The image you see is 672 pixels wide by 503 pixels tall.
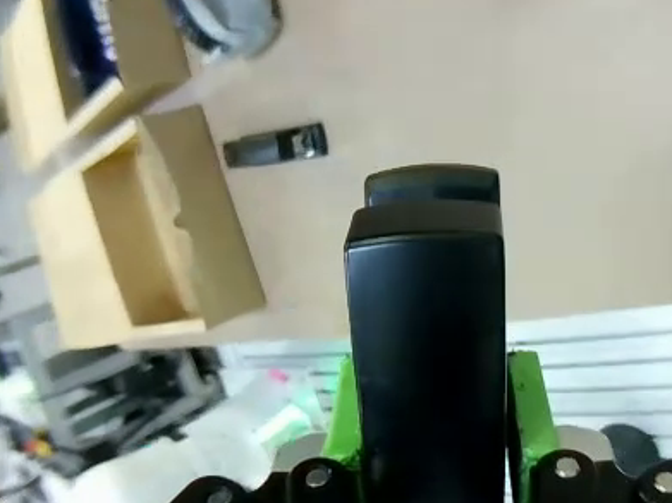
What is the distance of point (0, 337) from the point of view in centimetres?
222.2

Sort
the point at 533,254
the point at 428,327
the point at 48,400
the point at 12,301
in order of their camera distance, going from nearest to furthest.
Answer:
the point at 428,327
the point at 533,254
the point at 48,400
the point at 12,301

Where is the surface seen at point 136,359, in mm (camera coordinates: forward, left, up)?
(2438, 814, -436)

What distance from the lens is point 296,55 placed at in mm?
572

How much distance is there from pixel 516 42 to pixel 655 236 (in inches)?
6.76

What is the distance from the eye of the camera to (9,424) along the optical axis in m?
2.220

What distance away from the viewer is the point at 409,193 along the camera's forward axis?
0.407 ft

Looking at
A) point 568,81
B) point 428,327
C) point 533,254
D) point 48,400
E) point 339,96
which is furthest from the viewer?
point 48,400

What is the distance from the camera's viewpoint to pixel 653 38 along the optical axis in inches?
13.95

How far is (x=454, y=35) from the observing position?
1.497 feet

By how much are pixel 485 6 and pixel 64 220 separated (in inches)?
25.50

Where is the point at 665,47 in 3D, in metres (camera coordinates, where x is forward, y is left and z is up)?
(0.351, -0.211, 0.133)

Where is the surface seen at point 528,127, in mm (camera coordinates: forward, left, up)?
(438, -140, 91)

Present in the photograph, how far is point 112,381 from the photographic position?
2.768 meters

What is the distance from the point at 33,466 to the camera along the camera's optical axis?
2.265 metres

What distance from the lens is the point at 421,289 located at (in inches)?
4.16

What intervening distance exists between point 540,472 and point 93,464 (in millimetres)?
2356

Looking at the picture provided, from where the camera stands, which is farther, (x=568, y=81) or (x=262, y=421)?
(x=262, y=421)

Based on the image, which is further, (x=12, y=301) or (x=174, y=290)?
(x=12, y=301)

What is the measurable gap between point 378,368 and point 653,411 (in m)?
0.578

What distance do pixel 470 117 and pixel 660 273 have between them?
187mm

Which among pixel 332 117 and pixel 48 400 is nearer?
pixel 332 117

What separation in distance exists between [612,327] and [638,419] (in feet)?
0.362
